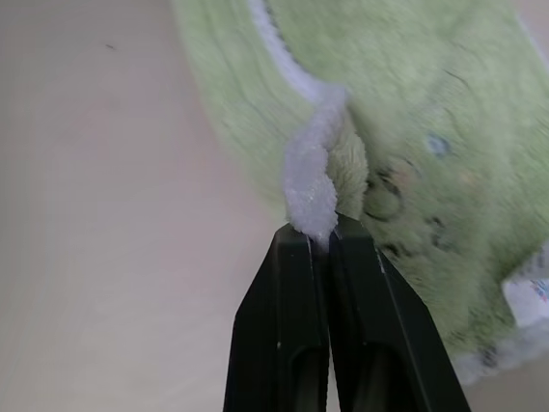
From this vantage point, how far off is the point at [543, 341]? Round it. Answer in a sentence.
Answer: Relative to the camera, the point at [543, 341] sits at a depth of 14 cm.
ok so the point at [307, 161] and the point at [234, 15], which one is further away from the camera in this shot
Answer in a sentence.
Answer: Between the point at [234, 15] and the point at [307, 161], the one that lies farther from the camera is the point at [234, 15].
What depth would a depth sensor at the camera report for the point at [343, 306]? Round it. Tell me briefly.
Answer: The point at [343, 306] is at a depth of 6 cm.
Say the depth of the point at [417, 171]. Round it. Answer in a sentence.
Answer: In this image, the depth of the point at [417, 171] is roughly 15 cm.
